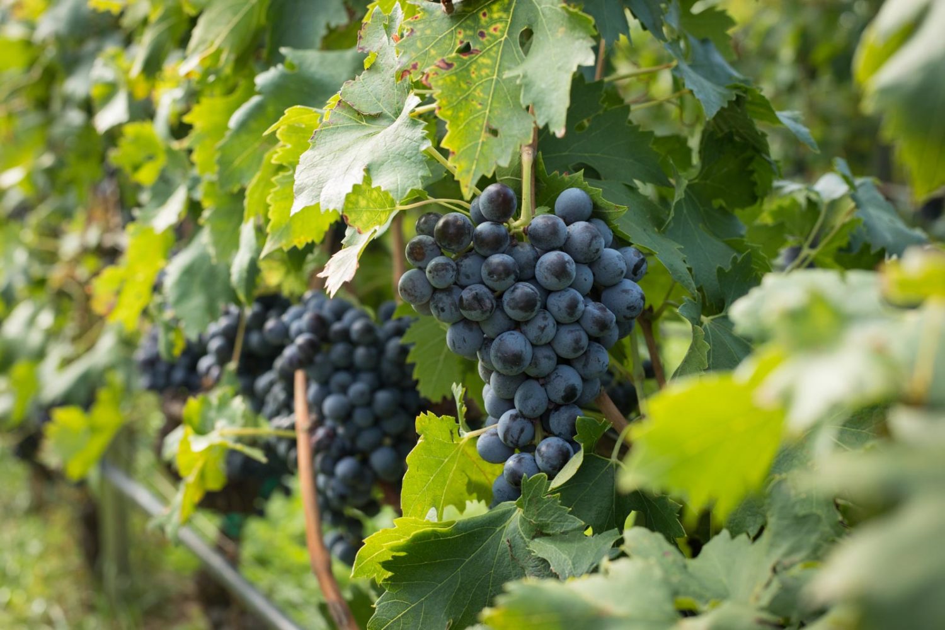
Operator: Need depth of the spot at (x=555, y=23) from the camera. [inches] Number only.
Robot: 21.1
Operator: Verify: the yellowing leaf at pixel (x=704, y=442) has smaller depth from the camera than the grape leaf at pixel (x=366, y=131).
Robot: yes
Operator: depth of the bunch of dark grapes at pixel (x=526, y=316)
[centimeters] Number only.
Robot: 52.1
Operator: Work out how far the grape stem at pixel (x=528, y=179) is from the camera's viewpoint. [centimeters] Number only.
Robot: 54.2
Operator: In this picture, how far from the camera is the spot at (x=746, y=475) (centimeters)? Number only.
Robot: 39.5
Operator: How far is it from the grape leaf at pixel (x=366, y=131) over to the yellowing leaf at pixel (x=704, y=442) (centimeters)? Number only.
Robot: 23.7
